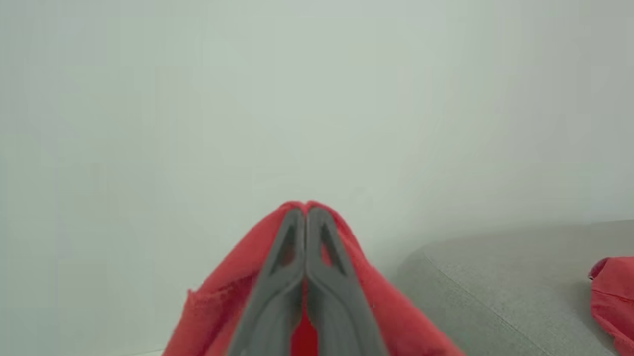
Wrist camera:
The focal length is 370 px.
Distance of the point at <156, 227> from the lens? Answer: approximately 21.1 in
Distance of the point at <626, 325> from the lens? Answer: approximately 16.5 in
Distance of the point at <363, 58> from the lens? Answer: approximately 23.5 in
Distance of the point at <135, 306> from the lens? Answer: approximately 22.1 in
